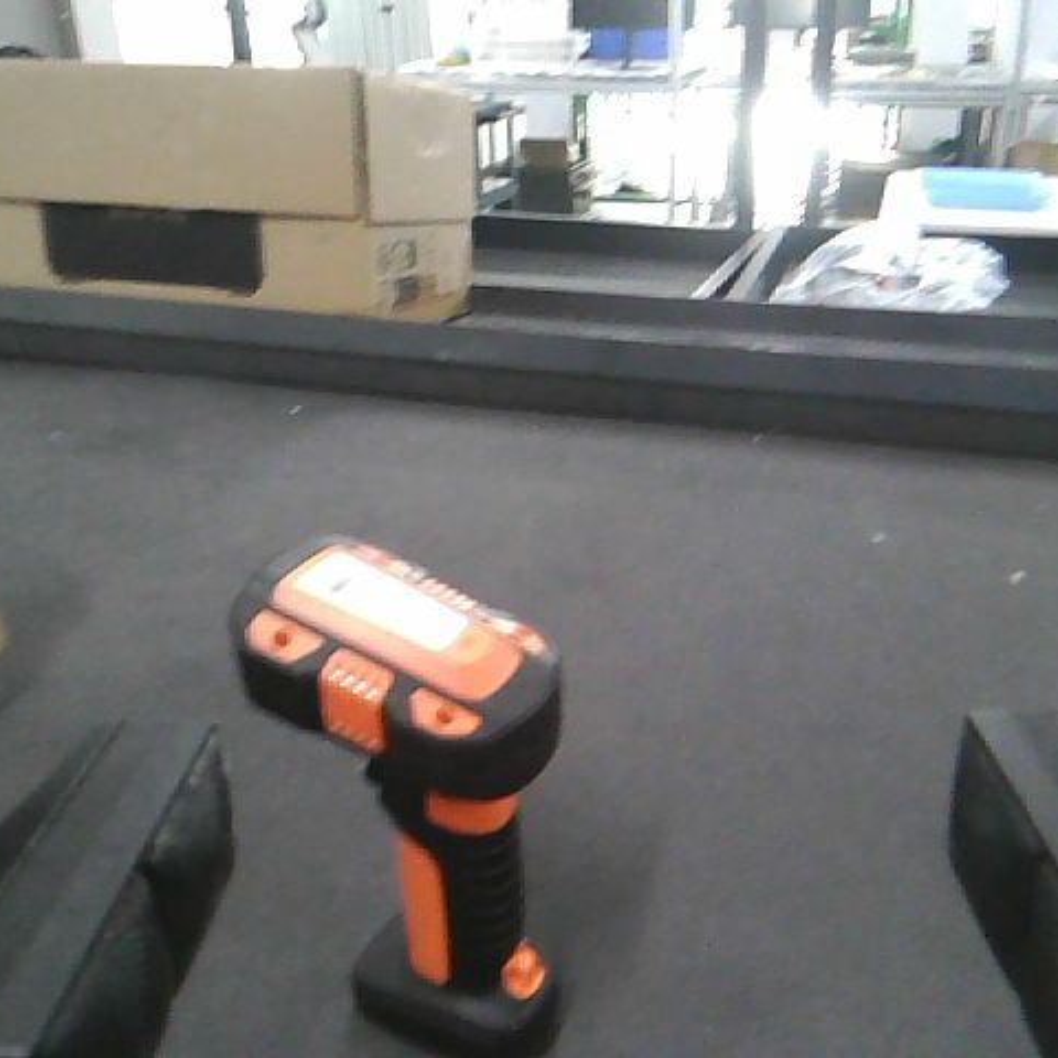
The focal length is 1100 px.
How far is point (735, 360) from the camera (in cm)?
93.3
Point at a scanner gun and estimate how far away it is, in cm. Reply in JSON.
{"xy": [428, 752], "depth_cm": 33.4}
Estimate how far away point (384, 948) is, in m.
0.43
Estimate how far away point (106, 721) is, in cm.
59.6
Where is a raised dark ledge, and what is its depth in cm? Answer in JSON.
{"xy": [757, 375], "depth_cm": 93.3}
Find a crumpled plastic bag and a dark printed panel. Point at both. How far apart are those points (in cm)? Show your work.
Crumpled plastic bag: pixel (889, 265), depth: about 156.2 cm
Dark printed panel: pixel (155, 247), depth: about 109.0 cm
Difference in the image plane: about 86.1 cm
Depth difference = 156.2 - 109.0 = 47.2 cm
Straight-line distance = sqrt(difference in the image plane^2 + depth difference^2) = sqrt(86.1^2 + 47.2^2) = 98.2 cm
